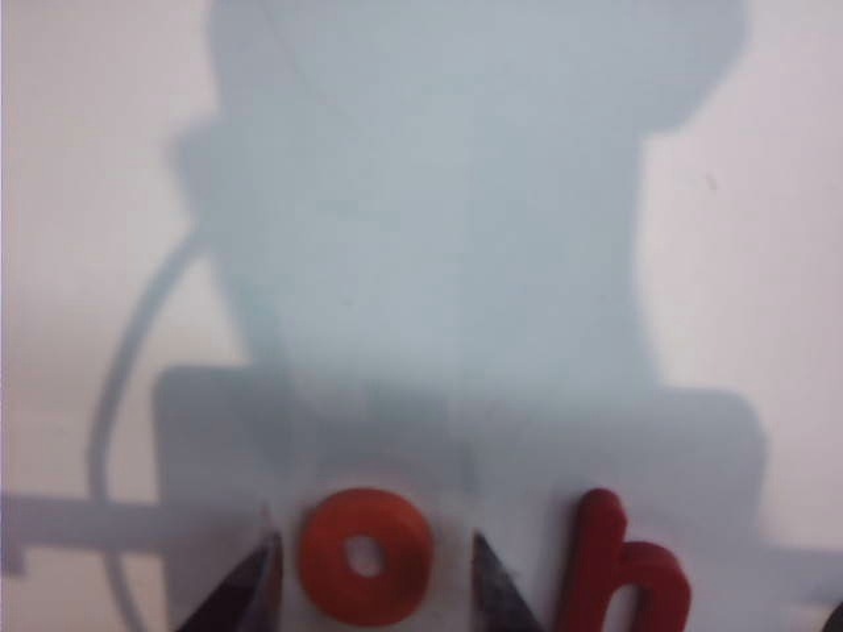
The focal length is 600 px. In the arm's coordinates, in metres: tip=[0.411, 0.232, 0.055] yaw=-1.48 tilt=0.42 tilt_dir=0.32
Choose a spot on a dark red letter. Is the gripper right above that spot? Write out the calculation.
Dark red letter: pixel (607, 562)
Spot straight below the gripper: (384, 517)
Offset right in the picture ≈ 0.038 m
Offset up in the picture ≈ -0.005 m
Picture right, in the arm's axes = (cos(yaw), sin(yaw)) = (cos(-1.48), sin(-1.48)) = (0.091, -0.996)
Picture up, in the arm's axes = (-sin(yaw), cos(yaw)) = (0.996, 0.091)
Move = offset right · picture right + offset up · picture up = 0.038 · (0.091, -0.996) + (-0.005) · (0.996, 0.091) = (-0.002, -0.038) m
New position = tip + move = (0.411, 0.232) + (-0.002, -0.038) = (0.409, 0.194) m
Length of the move = √((-0.002)² + (-0.038)²) = 0.038 m
Lined up (within 0.02 m)? 0.038 ≥ 0.02, so no
